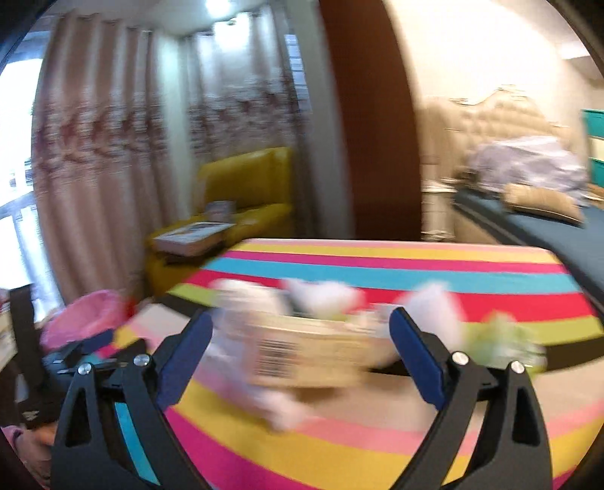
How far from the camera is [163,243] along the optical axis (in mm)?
1130

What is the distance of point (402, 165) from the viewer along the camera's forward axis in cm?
66.4

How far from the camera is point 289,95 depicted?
151.2cm

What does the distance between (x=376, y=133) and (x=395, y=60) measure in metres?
0.280

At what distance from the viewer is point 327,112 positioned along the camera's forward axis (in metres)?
1.356

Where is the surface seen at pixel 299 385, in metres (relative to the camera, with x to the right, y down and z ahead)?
(-0.002, 0.110, 0.165)

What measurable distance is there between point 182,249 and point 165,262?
8.47 inches

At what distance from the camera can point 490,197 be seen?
1.145 metres

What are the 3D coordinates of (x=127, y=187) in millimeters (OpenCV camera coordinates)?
(-1157, -406, 1187)

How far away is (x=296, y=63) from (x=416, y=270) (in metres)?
1.643

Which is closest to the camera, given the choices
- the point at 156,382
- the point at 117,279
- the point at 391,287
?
the point at 156,382

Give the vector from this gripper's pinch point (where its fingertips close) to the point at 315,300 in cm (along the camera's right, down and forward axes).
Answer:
(1.6, 2.8, 15.6)

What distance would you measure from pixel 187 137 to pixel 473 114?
8.141 feet

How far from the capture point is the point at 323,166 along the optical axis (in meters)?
1.528

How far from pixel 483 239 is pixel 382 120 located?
1066mm

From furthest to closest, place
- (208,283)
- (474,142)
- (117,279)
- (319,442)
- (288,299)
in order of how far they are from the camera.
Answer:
(474,142) > (117,279) > (208,283) > (288,299) > (319,442)

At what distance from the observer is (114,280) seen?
1052 millimetres

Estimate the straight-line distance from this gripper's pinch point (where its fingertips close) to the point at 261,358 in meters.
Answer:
0.067

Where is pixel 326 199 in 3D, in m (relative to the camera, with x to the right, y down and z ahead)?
(0.174, -0.349, 1.625)

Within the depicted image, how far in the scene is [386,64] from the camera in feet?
1.755

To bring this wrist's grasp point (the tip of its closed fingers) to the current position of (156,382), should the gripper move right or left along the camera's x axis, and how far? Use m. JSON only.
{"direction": "left", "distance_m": 0.053}

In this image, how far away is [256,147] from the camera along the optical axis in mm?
1787

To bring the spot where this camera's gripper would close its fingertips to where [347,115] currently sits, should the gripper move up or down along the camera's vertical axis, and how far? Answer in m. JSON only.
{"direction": "up", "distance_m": 0.455}

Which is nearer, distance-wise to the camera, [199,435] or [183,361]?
[183,361]

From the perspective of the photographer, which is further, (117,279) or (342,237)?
(342,237)

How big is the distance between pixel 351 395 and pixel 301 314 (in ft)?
0.373

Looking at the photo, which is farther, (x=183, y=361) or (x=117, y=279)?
(x=117, y=279)
